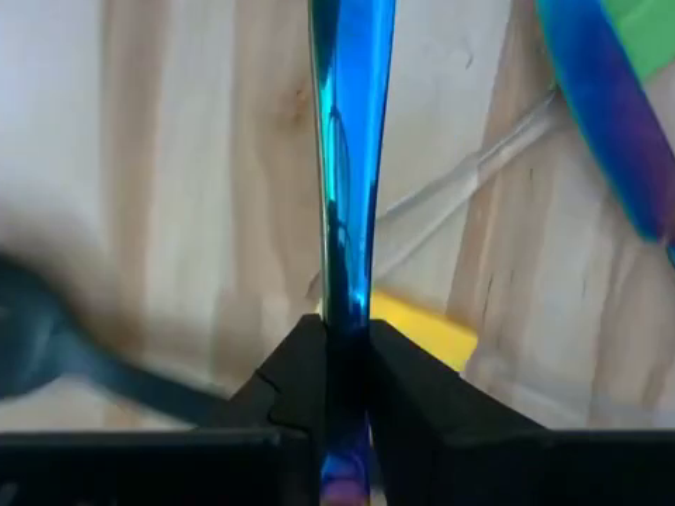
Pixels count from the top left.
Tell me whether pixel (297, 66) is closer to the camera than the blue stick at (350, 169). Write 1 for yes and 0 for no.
0
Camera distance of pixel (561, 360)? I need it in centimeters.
19.3 centimeters.
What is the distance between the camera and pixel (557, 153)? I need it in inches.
6.6 inches.
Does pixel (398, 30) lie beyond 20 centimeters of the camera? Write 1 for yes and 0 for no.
0
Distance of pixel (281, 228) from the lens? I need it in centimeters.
17.2 centimeters.
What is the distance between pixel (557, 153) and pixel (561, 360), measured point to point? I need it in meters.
0.084 meters.
